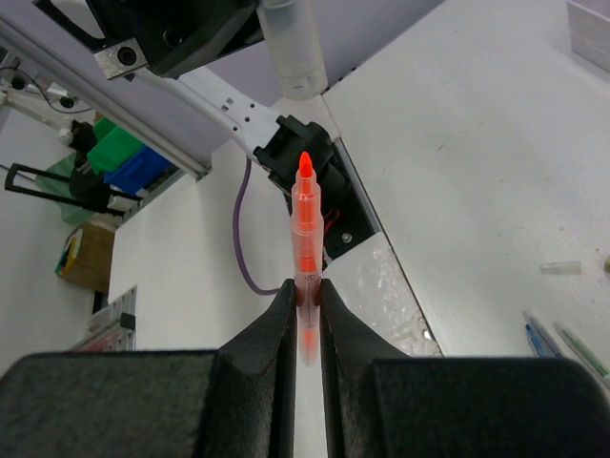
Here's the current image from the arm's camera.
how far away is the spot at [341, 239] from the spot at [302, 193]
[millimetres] 407
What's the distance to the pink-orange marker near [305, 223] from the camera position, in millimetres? 113
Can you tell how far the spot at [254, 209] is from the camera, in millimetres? 653
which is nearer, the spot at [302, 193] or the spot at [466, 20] spot at [302, 193]
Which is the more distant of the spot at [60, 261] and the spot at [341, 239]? spot at [60, 261]
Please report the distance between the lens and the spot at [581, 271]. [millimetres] 348
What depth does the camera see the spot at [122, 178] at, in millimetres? 1012
